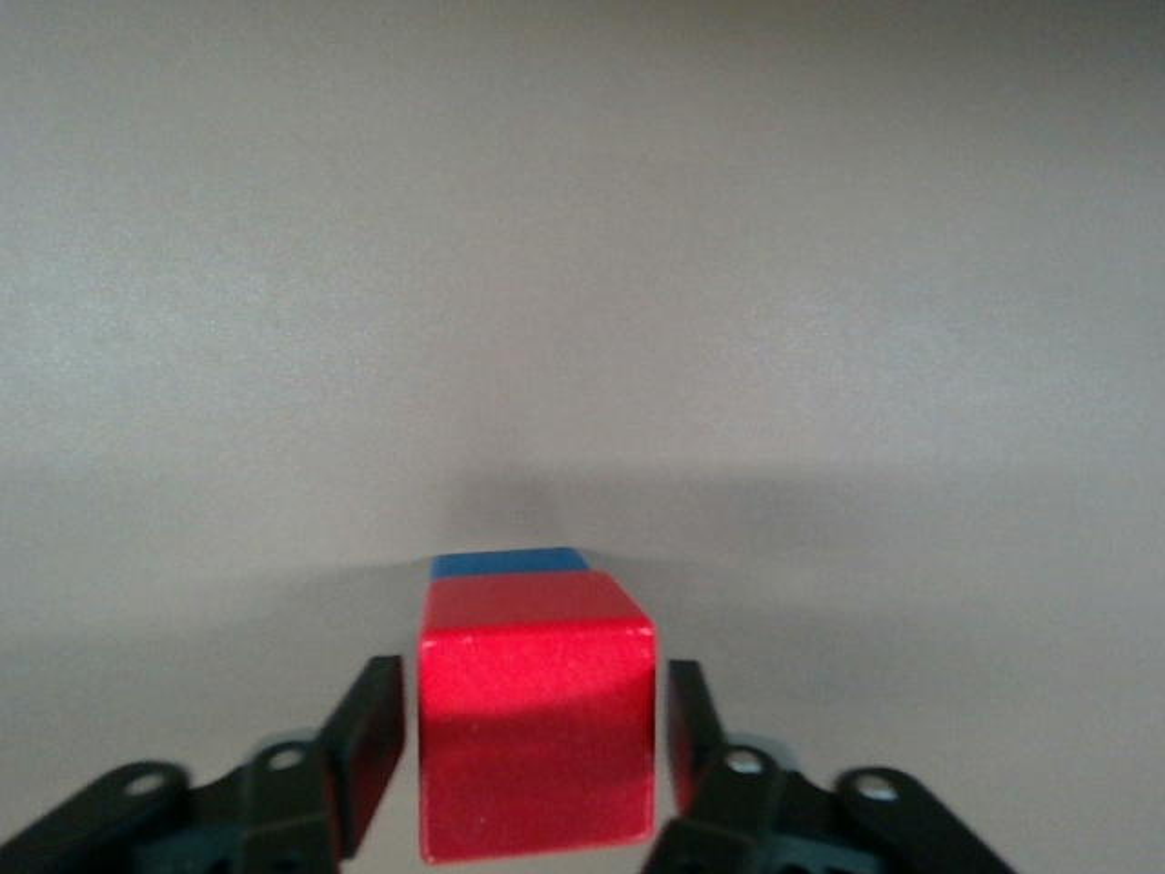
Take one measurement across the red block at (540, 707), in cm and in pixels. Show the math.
Actual size ~ 5.0 cm
Edge pixels: (419, 707), (656, 707)
Apparent size = 656 - 419 = 237 px
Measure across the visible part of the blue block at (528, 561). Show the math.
Actual size ~ 4.9 cm
Edge pixels: (431, 567), (584, 558)
Apparent size = sqrt((584 - 431)**2 + (567 - 558)**2) = 153 px
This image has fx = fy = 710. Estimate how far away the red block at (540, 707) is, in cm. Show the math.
Depth = focal length * actual size / apparent size = 710 * 5.0 / 237 = 15.0 cm
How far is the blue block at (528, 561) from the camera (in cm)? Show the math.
Depth = focal length * actual size / apparent size = 710 * 4.9 / 153 = 22.7 cm
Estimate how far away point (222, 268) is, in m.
0.224
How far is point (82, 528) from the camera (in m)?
0.221
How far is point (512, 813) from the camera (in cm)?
14.6
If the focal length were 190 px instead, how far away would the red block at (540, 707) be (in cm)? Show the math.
Depth = focal length * actual size / apparent size = 190 * 5.0 / 237 = 4.0 cm
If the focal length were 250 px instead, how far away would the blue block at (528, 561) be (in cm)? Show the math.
Depth = focal length * actual size / apparent size = 250 * 4.9 / 153 = 8.0 cm
